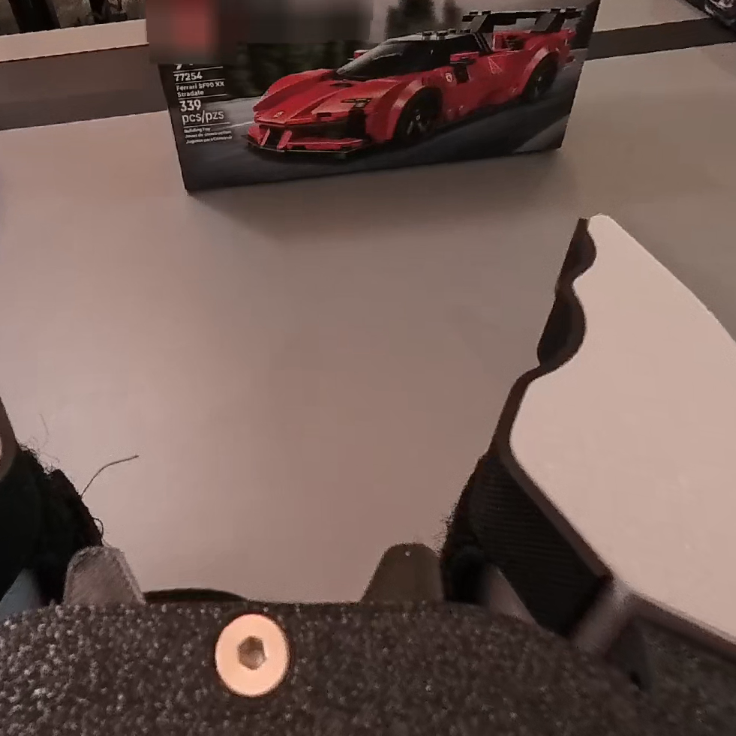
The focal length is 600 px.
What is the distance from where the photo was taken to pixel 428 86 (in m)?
0.361

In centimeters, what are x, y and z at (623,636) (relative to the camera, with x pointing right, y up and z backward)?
(2.3, -2.4, -7.0)

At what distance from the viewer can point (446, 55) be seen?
34.7 cm

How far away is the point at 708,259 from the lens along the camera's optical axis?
372 millimetres

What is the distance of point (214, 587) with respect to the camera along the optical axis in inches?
9.97

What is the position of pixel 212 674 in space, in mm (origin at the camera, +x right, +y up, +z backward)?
(-13, -24, -54)

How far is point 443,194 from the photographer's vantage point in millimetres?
395

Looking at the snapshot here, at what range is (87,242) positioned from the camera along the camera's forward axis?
1.163 feet

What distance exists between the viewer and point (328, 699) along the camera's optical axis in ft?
0.178

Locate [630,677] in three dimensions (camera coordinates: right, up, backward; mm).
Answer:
(22, -26, -68)

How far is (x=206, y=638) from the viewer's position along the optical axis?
0.056 m

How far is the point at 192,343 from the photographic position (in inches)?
12.48
